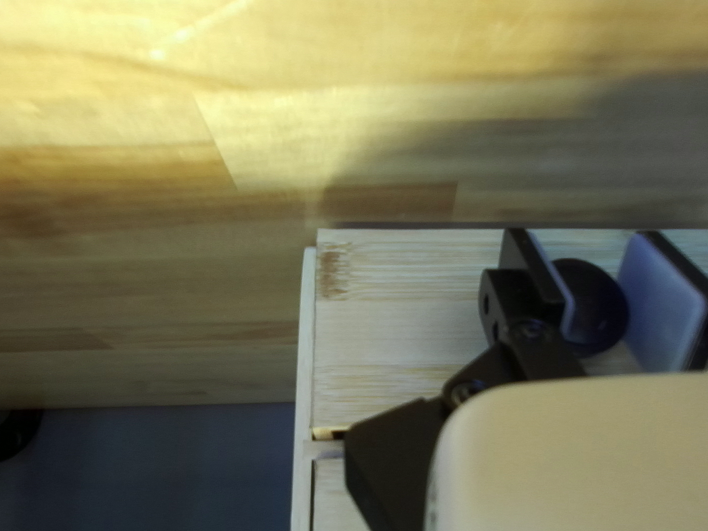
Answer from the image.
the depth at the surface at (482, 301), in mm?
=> 145 mm
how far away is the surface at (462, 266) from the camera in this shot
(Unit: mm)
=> 173 mm
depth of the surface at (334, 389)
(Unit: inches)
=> 6.1 in
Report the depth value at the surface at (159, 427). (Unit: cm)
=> 55.1 cm
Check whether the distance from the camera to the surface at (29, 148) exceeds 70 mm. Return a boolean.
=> True
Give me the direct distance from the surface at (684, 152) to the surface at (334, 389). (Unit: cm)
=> 13.8 cm
